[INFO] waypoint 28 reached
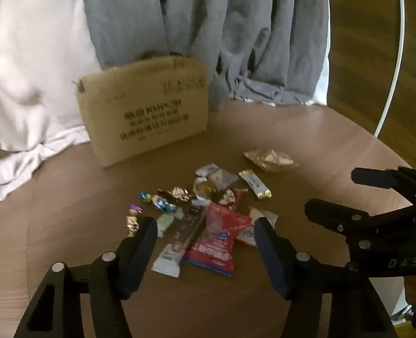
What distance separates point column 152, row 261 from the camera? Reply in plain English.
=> Point column 152, row 261 is at a depth of 19.1 cm.
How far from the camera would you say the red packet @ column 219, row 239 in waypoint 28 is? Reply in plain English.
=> In camera coordinates, the red packet @ column 219, row 239 in waypoint 28 has a depth of 19.3 cm.
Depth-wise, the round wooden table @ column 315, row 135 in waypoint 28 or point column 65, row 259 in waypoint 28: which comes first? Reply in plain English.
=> Of the round wooden table @ column 315, row 135 in waypoint 28 and point column 65, row 259 in waypoint 28, nearest the camera position is point column 65, row 259 in waypoint 28.
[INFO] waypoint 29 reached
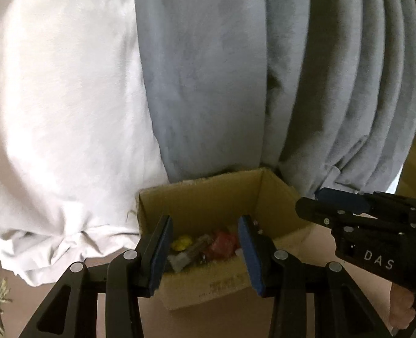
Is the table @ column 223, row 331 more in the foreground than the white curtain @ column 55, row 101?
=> no
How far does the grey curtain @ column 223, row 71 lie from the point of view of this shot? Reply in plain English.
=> From the lens, the grey curtain @ column 223, row 71 is about 20.5 cm away.
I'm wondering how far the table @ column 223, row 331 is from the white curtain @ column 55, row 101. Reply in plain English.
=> The estimated distance from the table @ column 223, row 331 to the white curtain @ column 55, row 101 is 37.4 cm.
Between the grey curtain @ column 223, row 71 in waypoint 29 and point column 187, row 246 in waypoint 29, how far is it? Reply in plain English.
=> The Euclidean distance from point column 187, row 246 in waypoint 29 to the grey curtain @ column 223, row 71 in waypoint 29 measures 30.1 cm.
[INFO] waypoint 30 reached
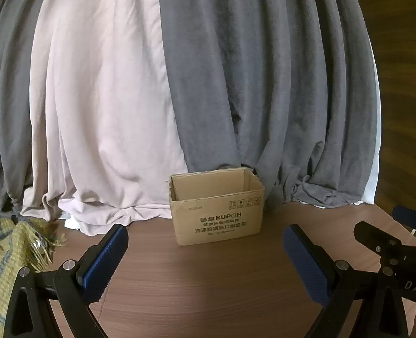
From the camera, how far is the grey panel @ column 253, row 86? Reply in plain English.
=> From the look of it, the grey panel @ column 253, row 86 is 44.7 cm from the camera.
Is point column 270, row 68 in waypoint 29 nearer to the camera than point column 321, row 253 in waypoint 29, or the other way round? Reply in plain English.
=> Between point column 270, row 68 in waypoint 29 and point column 321, row 253 in waypoint 29, the nearer to the camera turns out to be point column 270, row 68 in waypoint 29.
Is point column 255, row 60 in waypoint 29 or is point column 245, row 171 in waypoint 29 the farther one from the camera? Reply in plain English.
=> As for point column 255, row 60 in waypoint 29 and point column 245, row 171 in waypoint 29, the farther away is point column 245, row 171 in waypoint 29.
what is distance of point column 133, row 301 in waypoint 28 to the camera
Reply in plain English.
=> Measured from the camera, point column 133, row 301 in waypoint 28 is 15.2 cm away.
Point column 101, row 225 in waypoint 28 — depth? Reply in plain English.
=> Along the camera's viewing axis, point column 101, row 225 in waypoint 28 is 22.3 cm out.
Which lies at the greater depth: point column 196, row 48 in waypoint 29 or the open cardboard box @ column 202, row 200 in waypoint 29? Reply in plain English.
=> Out of point column 196, row 48 in waypoint 29 and the open cardboard box @ column 202, row 200 in waypoint 29, the one further from the camera is the open cardboard box @ column 202, row 200 in waypoint 29.
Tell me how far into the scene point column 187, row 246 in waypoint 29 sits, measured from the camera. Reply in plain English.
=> Point column 187, row 246 in waypoint 29 appears at a camera distance of 33.5 cm.
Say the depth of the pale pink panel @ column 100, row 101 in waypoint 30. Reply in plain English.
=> The pale pink panel @ column 100, row 101 in waypoint 30 is at a depth of 44.0 cm.
